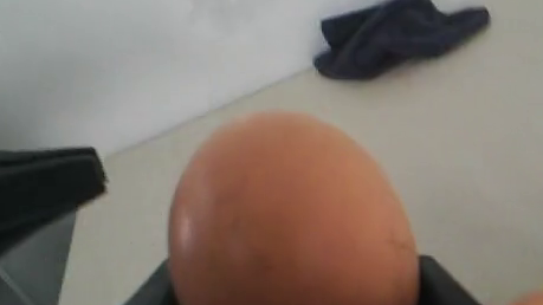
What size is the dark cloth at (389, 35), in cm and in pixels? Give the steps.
Actual size ≈ 21.3 cm
Edge pixels: (313, 60), (479, 7)
Size in the image = √((479 − 313)² + (60 − 7)²) = 174 px
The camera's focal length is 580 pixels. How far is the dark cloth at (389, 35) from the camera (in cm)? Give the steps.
Depth = focal length × actual size ÷ size in the image = 580 × 21.3 ÷ 174 = 71.0 cm
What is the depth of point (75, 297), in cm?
53.6
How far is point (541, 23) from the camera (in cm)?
66.1
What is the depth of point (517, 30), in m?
0.664
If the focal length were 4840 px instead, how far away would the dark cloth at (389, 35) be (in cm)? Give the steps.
Depth = focal length × actual size ÷ size in the image = 4840 × 21.3 ÷ 174 = 592.5 cm
